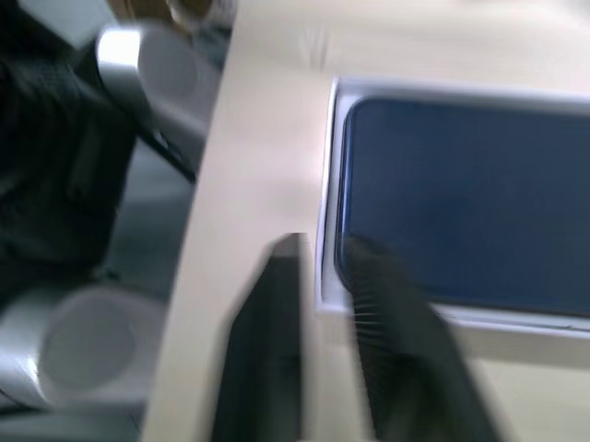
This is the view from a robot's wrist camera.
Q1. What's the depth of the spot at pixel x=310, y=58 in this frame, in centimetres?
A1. 18 centimetres

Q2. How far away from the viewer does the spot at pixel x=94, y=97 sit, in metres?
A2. 0.29 metres

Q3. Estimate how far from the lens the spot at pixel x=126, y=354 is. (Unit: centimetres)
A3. 26 centimetres

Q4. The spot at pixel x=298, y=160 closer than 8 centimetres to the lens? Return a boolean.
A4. false

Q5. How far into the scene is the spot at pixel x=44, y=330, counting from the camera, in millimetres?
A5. 224 millimetres

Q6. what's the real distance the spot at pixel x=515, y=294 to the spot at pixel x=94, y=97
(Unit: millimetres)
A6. 314 millimetres

